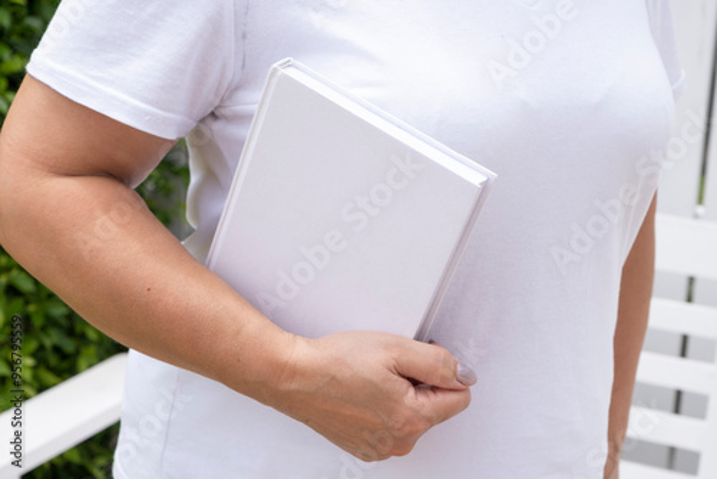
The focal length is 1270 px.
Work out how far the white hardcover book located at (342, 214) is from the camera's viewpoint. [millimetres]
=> 807 mm
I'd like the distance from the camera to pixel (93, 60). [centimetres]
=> 77.7 cm
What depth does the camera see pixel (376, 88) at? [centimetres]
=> 79.6 cm
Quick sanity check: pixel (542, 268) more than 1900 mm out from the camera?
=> no
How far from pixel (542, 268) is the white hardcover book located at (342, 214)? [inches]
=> 5.6 in
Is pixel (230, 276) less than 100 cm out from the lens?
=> yes
